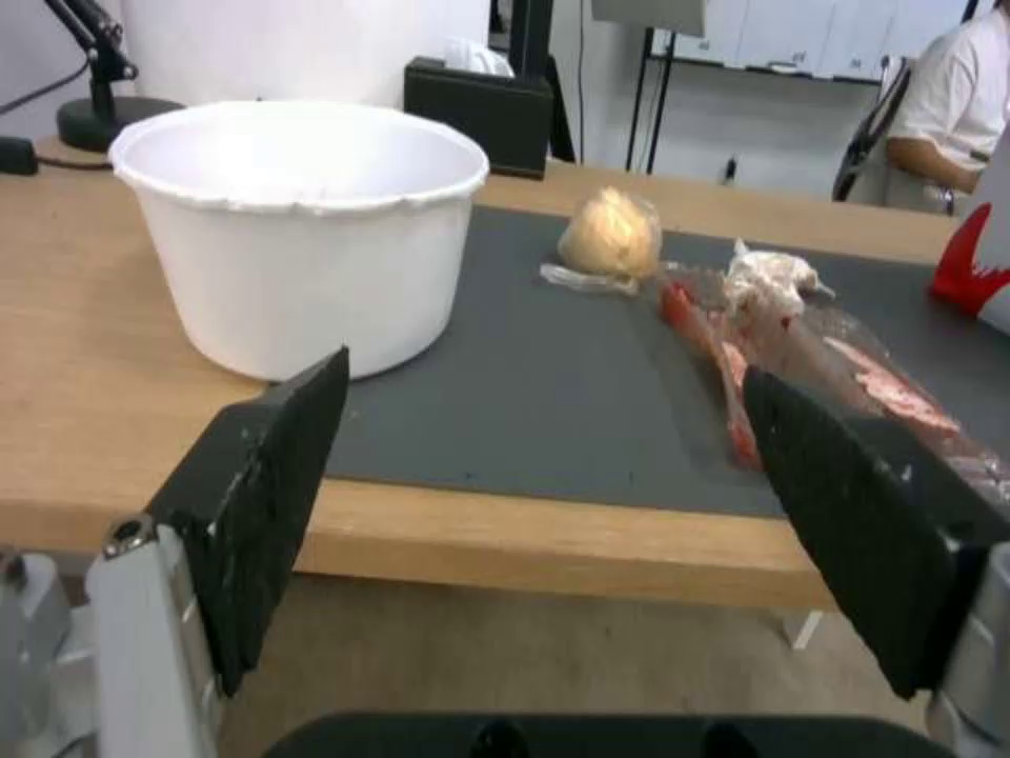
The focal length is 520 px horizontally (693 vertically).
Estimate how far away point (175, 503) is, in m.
0.078
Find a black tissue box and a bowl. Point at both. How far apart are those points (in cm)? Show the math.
Black tissue box: pixel (500, 112), depth ≈ 68.3 cm
Bowl: pixel (306, 222), depth ≈ 25.8 cm
Offset across the image ≈ 22.8 cm
Depth offset = 68.3 - 25.8 = 42.5 cm
Total distance = √(offset across the image² + depth offset²) = √(22.8² + 42.5²) = 48.2 cm
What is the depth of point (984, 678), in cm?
7.2
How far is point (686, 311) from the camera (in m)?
0.398
